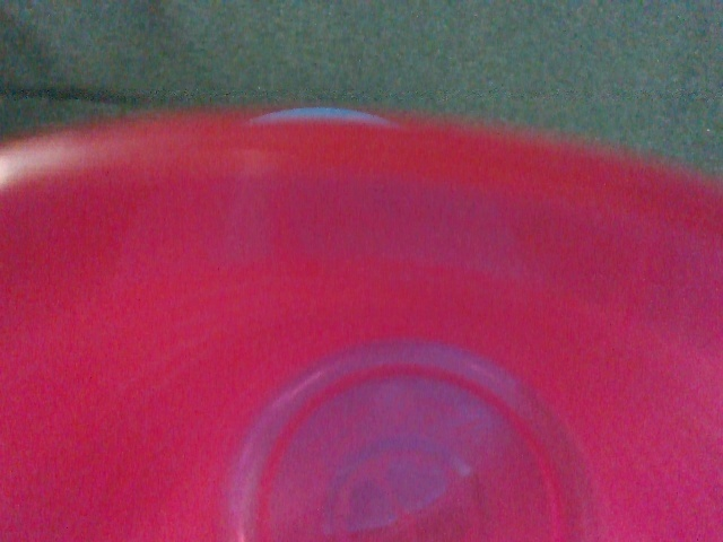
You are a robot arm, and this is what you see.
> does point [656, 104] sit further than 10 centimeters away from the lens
yep
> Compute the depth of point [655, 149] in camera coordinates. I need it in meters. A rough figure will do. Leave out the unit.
0.21
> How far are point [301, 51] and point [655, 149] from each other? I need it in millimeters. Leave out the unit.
110
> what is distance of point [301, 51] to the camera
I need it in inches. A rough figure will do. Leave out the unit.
8
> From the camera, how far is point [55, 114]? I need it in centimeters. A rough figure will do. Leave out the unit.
21
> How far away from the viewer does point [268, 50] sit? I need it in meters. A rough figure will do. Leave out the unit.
0.21
